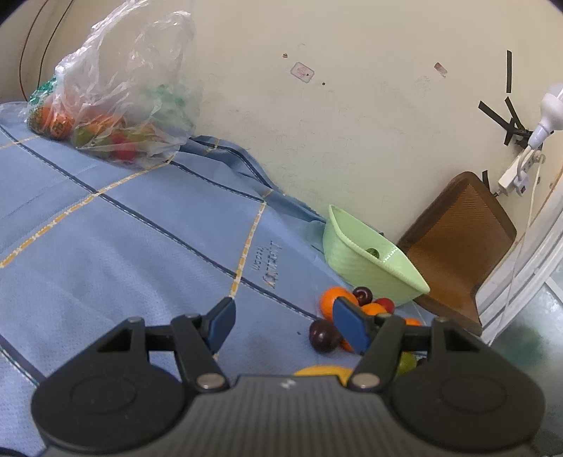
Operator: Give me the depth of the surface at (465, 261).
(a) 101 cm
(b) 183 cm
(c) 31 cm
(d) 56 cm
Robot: d
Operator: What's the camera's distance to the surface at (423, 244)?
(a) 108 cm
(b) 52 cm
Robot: b
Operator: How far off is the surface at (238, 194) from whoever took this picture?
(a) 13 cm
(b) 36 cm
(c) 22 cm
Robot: b
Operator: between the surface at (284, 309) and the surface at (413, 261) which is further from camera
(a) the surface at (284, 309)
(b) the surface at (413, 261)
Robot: b
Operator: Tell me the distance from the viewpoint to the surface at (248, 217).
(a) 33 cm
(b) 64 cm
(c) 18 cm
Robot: a
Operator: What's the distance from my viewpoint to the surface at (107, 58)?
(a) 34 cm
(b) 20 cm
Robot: b
